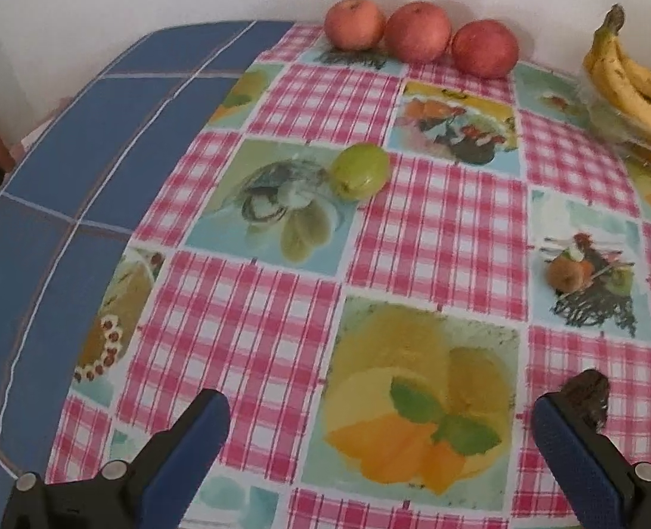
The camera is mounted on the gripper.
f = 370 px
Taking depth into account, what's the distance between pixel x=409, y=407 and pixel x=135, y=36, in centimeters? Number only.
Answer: 71
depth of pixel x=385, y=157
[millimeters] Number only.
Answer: 248
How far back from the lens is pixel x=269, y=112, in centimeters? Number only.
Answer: 32
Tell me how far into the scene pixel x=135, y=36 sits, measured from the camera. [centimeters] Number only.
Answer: 50
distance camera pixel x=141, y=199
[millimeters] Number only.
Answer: 280
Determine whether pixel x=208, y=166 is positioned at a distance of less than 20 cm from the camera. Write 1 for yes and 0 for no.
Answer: 0
